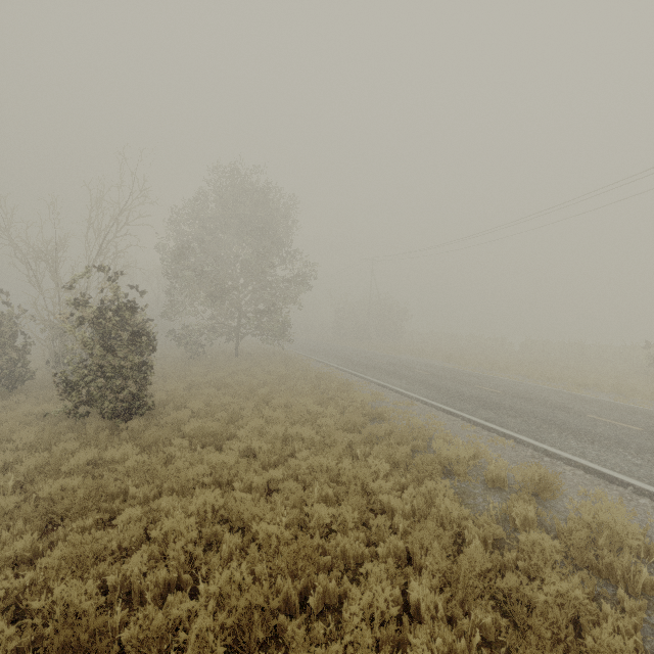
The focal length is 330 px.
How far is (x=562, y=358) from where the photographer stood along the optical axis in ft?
90.2

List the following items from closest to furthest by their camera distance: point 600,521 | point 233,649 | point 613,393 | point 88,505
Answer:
point 233,649 → point 600,521 → point 88,505 → point 613,393

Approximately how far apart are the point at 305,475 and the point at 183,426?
4.75 m

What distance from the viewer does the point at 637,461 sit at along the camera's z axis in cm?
770

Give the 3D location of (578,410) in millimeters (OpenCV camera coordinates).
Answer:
(9015, 2981, 11703)

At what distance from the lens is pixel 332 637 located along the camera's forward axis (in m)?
3.80

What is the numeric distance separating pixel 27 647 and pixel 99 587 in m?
0.84

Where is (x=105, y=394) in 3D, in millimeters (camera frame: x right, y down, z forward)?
(-6633, 2038, 9805)

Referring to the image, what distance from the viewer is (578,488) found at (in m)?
6.87

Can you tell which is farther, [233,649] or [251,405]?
[251,405]

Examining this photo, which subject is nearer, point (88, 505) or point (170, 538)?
point (170, 538)

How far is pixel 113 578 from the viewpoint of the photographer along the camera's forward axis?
14.5ft

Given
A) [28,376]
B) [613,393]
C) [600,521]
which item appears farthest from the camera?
[613,393]

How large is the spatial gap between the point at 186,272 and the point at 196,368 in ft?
20.8

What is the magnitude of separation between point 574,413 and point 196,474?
12.2m

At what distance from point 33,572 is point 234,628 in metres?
2.91

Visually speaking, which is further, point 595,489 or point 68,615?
point 595,489

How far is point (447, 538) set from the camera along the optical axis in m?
5.05

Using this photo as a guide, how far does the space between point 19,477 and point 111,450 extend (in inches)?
65.7

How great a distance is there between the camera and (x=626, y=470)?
24.0 feet

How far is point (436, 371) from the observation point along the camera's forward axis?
65.7 feet

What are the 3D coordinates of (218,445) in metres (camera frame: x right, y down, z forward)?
(-3.08, 3.34, 9.24)

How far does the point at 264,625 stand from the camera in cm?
373
